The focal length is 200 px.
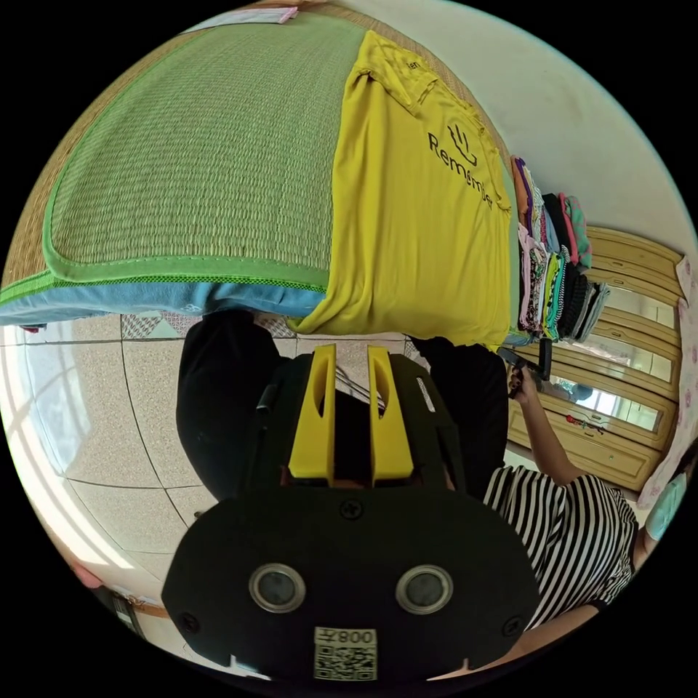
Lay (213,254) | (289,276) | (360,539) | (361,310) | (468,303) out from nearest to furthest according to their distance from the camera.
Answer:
(360,539) → (213,254) → (289,276) → (361,310) → (468,303)

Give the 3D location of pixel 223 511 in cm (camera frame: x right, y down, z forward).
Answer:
(-3.7, 4.6, 4.3)

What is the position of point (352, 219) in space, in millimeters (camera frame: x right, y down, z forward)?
(2, -128, 172)

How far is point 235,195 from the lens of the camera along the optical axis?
111 millimetres

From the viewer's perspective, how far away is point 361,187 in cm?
16.7

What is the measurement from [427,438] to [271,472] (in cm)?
5.8

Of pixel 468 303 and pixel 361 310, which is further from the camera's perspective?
pixel 468 303

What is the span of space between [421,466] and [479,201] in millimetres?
480

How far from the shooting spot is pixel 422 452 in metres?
0.067

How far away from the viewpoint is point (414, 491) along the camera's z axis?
50mm

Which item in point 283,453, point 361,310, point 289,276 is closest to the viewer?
point 283,453

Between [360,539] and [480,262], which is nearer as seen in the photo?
[360,539]

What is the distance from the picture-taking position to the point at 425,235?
8.92 inches

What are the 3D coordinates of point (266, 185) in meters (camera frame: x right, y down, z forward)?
(-0.067, -0.134, 0.121)

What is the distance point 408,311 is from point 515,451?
1586mm

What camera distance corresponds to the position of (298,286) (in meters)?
0.162

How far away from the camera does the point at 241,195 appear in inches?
4.47

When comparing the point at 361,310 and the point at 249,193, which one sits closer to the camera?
the point at 249,193

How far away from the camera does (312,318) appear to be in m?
0.194

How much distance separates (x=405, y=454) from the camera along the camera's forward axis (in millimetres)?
66

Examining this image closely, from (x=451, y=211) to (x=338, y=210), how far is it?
20.3cm

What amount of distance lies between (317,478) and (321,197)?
0.202 m

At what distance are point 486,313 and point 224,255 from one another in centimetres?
44.4
